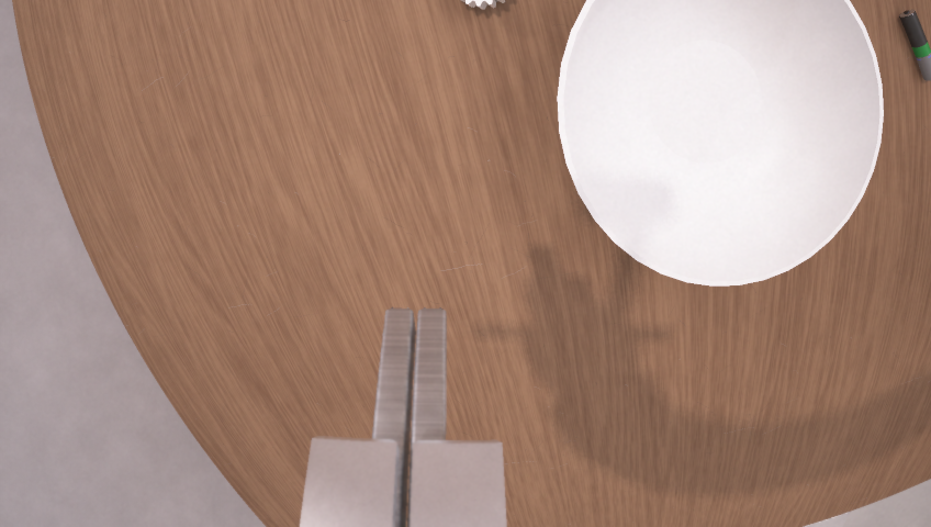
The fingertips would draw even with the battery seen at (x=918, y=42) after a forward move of 157 mm.
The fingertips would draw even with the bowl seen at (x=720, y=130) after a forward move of 158 mm.
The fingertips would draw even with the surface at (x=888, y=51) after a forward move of 167 mm.
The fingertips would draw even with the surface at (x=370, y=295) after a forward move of 152 mm.
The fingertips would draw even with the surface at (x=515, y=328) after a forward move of 128 mm.
